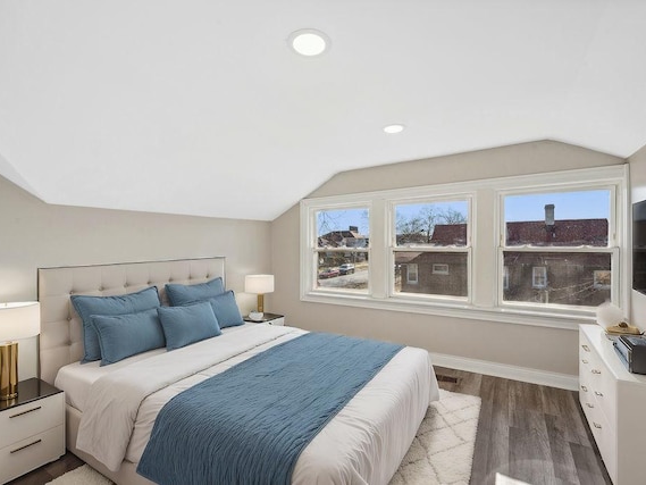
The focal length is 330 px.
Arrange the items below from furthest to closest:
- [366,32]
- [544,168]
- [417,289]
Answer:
1. [417,289]
2. [544,168]
3. [366,32]

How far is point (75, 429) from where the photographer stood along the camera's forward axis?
2269 millimetres

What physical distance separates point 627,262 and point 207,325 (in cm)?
368

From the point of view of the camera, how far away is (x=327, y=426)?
5.33ft

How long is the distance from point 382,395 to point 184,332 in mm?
1742

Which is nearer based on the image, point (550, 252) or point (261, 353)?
point (261, 353)

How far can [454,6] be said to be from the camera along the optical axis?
4.47 ft

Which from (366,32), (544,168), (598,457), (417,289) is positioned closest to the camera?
(366,32)

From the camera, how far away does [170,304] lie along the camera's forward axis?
3.30 metres

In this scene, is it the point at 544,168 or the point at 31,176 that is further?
the point at 544,168

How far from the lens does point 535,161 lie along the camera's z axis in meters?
3.15

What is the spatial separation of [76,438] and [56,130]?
1941mm

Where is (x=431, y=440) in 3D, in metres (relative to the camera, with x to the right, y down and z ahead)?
(0.78, 1.40, 2.32)

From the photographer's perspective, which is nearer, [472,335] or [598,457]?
[598,457]

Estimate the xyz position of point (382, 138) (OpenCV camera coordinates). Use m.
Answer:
(0.55, -0.96, 3.04)

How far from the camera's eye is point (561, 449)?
7.16 ft

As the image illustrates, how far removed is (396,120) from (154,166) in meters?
1.98

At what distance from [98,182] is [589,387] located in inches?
158

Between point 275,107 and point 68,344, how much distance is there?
95.2 inches

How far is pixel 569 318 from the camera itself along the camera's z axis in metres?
3.02

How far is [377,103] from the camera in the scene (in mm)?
2336

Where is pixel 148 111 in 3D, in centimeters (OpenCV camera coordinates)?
(-109, -82, 214)

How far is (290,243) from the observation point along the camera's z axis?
4.74 m
